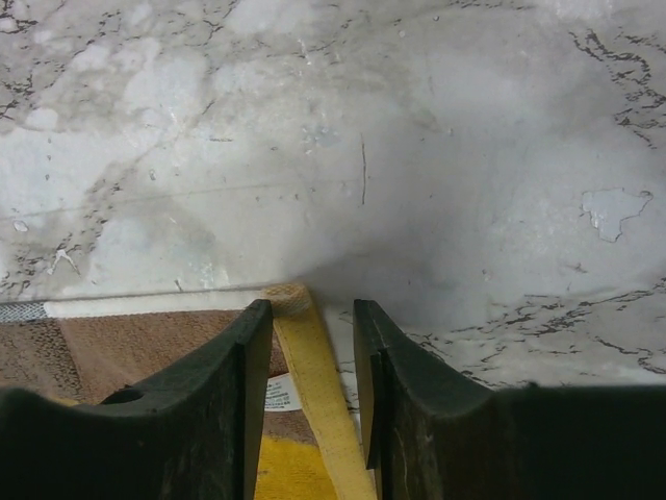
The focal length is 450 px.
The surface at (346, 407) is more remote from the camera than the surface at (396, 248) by 27 millimeters.
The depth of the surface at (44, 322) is 190 millimeters.
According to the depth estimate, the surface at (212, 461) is 72 millimeters from the camera.
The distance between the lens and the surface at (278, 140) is 135 millimeters.
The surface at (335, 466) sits 180 millimeters from the camera.
